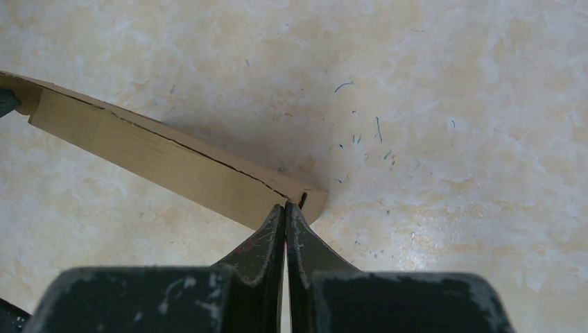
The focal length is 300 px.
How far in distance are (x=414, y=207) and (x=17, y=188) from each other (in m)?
0.470

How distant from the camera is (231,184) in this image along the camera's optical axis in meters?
0.169

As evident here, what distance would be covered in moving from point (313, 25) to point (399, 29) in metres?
0.083

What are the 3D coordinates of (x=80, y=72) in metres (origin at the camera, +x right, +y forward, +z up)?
(-0.259, 0.360, 0.117)

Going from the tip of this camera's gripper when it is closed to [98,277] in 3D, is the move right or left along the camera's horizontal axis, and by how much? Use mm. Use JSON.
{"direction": "left", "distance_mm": 17}

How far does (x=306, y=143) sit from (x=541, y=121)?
0.208m

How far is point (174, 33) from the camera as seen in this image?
33.5 centimetres

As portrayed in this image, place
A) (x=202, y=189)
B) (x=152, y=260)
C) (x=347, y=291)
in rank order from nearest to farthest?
1. (x=347, y=291)
2. (x=202, y=189)
3. (x=152, y=260)

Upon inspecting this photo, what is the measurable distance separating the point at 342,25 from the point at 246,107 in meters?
0.127

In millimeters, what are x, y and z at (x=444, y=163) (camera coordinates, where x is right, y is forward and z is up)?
(138, 273, 5)

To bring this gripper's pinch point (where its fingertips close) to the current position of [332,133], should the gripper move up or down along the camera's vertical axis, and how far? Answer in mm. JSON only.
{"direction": "up", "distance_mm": 55}

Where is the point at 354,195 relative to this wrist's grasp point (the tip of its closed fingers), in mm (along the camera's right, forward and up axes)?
(62, 139, -6)

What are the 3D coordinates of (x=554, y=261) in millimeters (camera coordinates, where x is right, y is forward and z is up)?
(221, 251, -79)

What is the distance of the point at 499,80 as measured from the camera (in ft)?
0.873

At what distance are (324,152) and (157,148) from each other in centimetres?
16.1

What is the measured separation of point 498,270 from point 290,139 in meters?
0.222

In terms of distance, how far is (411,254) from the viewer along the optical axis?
0.903 ft

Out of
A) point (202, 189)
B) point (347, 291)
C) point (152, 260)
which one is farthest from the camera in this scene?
point (152, 260)

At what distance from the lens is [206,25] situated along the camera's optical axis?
32.8 cm

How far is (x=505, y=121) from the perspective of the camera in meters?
0.264

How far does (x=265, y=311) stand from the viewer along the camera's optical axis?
4.9 cm

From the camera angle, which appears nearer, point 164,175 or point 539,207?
point 164,175

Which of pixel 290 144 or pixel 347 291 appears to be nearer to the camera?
pixel 347 291

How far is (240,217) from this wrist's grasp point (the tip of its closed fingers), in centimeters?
3.4

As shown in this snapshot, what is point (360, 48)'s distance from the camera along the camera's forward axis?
0.959 ft

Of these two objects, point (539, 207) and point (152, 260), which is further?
point (152, 260)

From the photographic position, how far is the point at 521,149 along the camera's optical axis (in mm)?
260
